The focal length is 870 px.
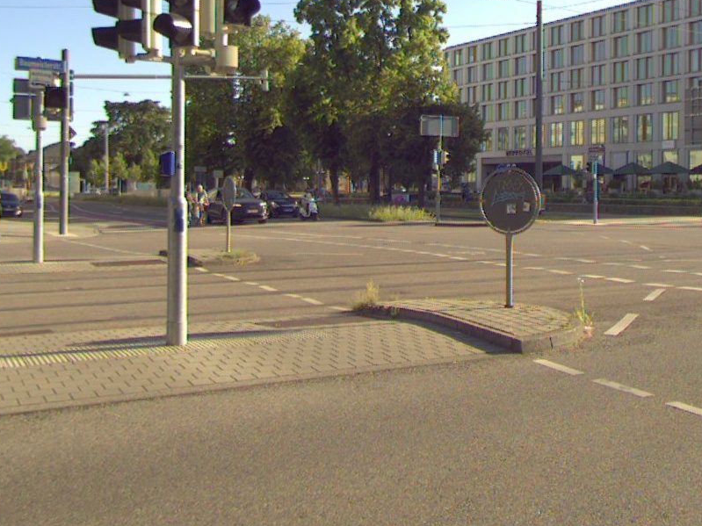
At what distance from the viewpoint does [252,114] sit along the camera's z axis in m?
78.2

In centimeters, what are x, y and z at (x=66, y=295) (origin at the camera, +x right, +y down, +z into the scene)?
(-344, 36, 1079)

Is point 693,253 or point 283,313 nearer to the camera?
point 283,313

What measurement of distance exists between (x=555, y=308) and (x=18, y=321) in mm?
5234

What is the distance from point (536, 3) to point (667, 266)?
1501 inches

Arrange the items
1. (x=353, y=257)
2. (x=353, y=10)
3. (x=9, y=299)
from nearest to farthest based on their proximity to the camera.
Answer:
(x=9, y=299)
(x=353, y=257)
(x=353, y=10)

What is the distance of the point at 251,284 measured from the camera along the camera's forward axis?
11.9 m

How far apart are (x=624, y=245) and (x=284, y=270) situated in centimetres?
891

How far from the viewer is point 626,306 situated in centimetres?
936

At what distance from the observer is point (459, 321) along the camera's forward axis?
7.98 metres

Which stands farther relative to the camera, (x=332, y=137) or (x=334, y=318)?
(x=332, y=137)

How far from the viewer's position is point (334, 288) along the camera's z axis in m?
11.5

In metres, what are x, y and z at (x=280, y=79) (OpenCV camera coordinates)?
(-5.19, -13.14, 63.71)

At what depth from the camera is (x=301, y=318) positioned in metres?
8.38

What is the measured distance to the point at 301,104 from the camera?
6589 cm

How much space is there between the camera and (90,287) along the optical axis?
11.4 metres

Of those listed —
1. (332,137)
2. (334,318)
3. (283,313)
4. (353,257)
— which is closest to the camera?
(334,318)

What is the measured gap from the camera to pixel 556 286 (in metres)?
11.4

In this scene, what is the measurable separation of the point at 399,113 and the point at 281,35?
27462mm

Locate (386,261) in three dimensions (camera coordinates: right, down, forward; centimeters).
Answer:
(62, -4, 1519)

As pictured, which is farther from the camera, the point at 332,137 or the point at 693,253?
the point at 332,137

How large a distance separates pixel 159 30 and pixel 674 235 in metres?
18.2

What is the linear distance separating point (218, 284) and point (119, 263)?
11.5ft
